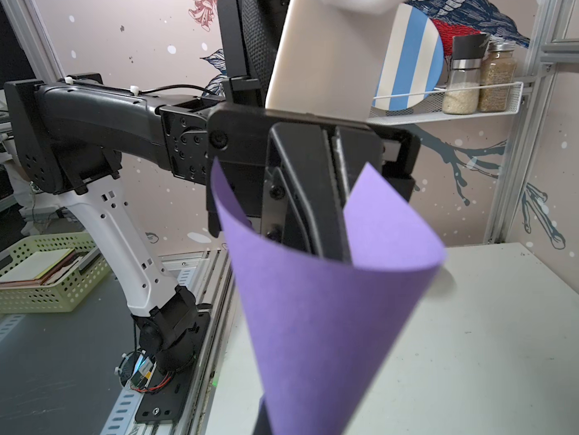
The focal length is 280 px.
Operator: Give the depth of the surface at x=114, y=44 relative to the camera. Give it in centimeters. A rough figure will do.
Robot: 57 centimeters from the camera.
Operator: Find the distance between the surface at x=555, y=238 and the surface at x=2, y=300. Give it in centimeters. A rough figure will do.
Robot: It comes to 126 centimeters.
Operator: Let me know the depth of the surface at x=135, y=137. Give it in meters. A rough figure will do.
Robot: Looks like 0.25 meters.
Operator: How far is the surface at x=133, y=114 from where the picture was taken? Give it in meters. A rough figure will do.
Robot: I'd say 0.24 meters.
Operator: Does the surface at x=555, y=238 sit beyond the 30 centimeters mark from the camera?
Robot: yes
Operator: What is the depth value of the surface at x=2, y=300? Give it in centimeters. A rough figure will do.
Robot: About 67 centimeters from the camera.
